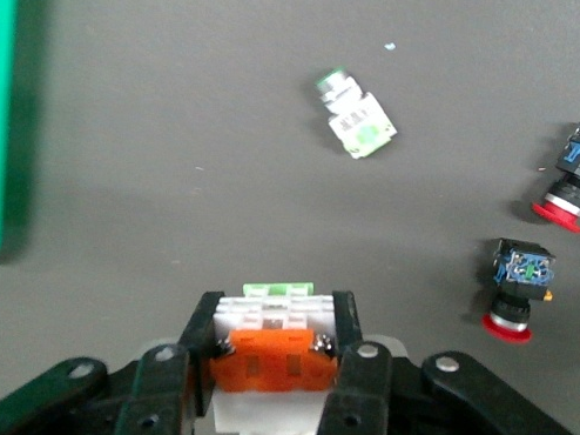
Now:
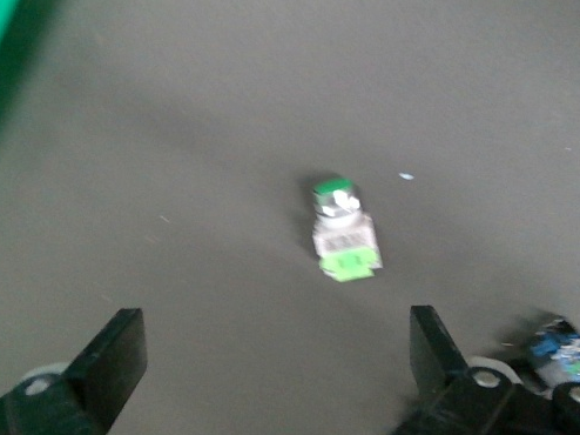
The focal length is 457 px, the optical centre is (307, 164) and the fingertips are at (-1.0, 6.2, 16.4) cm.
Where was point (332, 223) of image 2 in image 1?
[340, 106]
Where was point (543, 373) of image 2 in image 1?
out of view
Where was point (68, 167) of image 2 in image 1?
[102, 155]
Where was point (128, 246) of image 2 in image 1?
[177, 205]
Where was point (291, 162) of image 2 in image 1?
[287, 72]
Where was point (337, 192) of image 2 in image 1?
[332, 76]
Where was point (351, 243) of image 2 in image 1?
[362, 116]
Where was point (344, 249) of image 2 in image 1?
[358, 124]
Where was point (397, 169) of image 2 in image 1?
[380, 43]
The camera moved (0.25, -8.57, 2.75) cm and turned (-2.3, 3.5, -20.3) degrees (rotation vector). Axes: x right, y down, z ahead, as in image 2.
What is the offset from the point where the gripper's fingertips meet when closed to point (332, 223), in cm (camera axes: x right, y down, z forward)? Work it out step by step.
In image 1: (340, 106)
Lens distortion: small
Without the rotation = (340, 106) rotated by (2.3, -3.5, 20.3) degrees = (334, 98)
Parallax in y = 98 - 223 = -125 px
Pixels from centre = 98 - 164 = -66 px
Depth = (focal length * move down - pixels from centre * move ahead) / parallax = (457 * (-8.57) - (-66) * 2.75) / (-125) = (-3916.49 - (-181.5)) / (-125) = -3734.99 / (-125) = 29.9 cm
Right of the camera = (x - centre x) * depth / focal length = (332 - 307) * 29.9 / 457 = 1.6 cm
Down from the camera = (y - centre y) * depth / focal length = (223 - 164) * 29.9 / 457 = 3.9 cm
From the fingertips = (right, down, depth) - fingertips = (1.6, 3.9, 29.9) - (-1.0, 6.2, 16.4) = (2.6, -2.3, 13.5) cm
Between the fingers? no
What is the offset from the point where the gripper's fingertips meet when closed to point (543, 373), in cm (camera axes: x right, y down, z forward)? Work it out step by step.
In image 1: out of view, so can't triangulate
Depth by eye ~ 30.7 cm
Right of the camera ~ 16.0 cm
Down from the camera ~ 14.2 cm
From the fingertips = (right, down, depth) - fingertips = (16.0, 14.2, 30.7) - (-1.0, 6.2, 16.4) = (17.0, 8.0, 14.3) cm
Between the fingers? no
